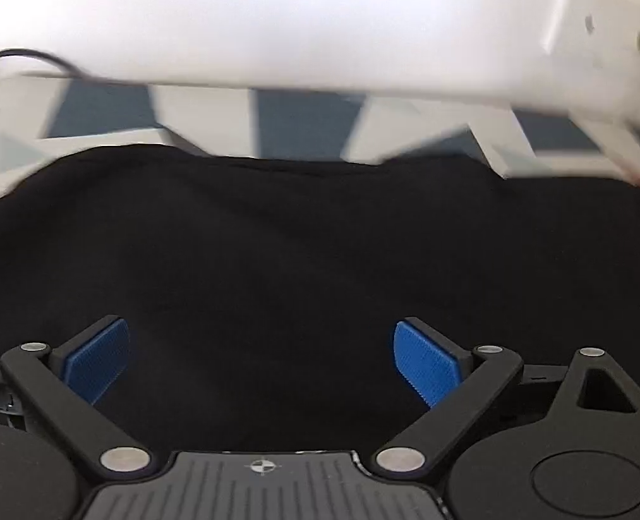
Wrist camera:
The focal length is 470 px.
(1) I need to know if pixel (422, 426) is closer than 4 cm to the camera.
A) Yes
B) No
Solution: B
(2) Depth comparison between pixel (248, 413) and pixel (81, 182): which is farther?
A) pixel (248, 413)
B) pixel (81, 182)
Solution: B
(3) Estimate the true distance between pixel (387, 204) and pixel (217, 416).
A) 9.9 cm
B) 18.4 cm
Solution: B
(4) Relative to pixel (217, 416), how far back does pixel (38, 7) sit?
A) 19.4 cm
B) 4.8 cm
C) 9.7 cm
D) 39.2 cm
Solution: C
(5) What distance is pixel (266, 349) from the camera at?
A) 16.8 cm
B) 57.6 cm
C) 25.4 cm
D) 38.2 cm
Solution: C
